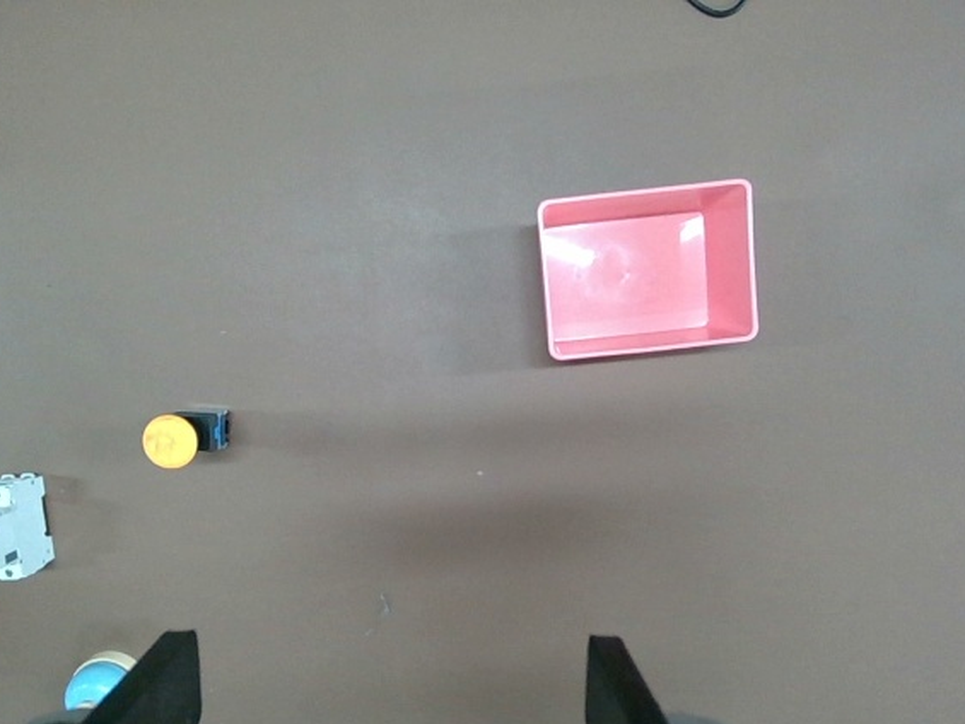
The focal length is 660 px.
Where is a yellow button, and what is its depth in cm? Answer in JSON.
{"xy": [171, 443], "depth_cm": 46.0}
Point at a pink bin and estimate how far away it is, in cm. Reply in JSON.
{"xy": [646, 268], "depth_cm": 51.5}
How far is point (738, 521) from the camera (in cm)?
54.3
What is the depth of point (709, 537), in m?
0.545
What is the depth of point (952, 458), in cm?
53.1
